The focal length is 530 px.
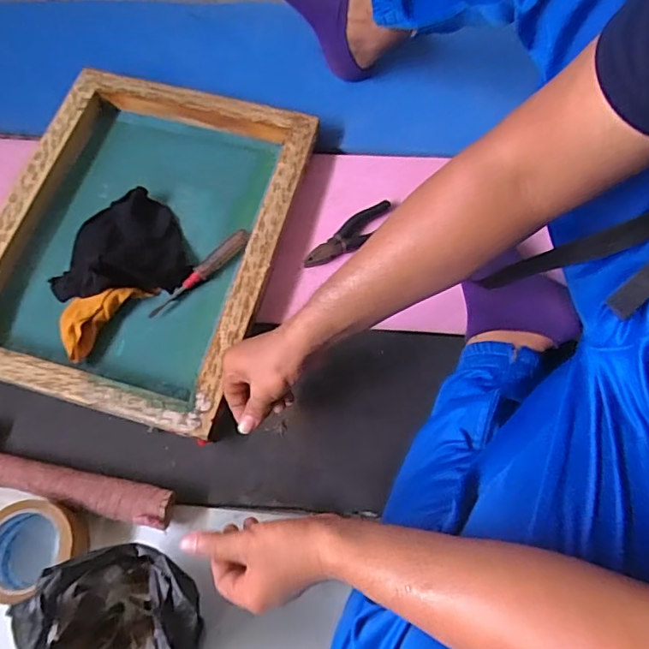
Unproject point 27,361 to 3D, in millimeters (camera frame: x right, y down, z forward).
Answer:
(-353, 44, 629)

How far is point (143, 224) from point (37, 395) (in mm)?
253

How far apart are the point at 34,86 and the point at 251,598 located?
88.0cm

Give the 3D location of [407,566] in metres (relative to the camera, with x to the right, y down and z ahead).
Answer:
(0.062, 0.183, 0.400)

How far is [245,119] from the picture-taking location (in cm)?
74.8

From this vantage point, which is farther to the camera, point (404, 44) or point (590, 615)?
point (404, 44)

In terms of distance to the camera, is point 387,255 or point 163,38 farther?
point 163,38

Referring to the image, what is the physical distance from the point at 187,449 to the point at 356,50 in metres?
0.578

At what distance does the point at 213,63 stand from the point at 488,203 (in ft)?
2.010

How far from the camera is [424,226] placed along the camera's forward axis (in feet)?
1.451

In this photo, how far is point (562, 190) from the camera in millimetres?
388

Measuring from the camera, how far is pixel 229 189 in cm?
75.1

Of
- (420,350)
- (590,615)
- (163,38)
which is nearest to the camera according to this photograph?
(590,615)

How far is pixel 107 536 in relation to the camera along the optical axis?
0.577 metres

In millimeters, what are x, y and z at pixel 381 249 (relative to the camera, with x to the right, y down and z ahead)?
(50, -66, 465)

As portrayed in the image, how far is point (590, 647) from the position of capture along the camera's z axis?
1.053 feet

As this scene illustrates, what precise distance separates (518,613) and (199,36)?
888mm

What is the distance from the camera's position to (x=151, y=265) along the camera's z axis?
679mm

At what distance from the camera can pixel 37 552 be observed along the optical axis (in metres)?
0.576

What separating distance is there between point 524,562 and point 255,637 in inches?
12.97

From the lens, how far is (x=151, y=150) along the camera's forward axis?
0.767 metres

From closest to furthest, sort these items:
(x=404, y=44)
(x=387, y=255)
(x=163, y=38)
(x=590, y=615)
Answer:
(x=590, y=615)
(x=387, y=255)
(x=404, y=44)
(x=163, y=38)

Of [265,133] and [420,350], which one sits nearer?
[420,350]
